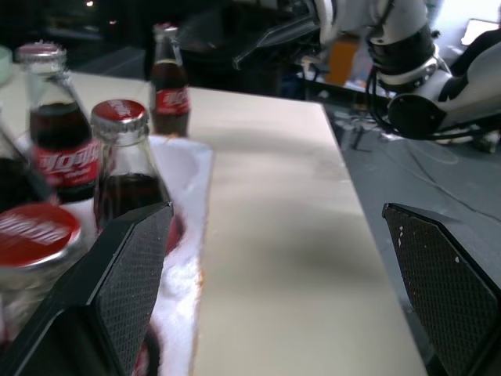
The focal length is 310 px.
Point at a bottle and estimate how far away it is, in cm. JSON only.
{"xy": [65, 150], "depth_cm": 24.1}
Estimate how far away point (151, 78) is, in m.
0.392
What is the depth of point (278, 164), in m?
0.474
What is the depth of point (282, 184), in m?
0.434
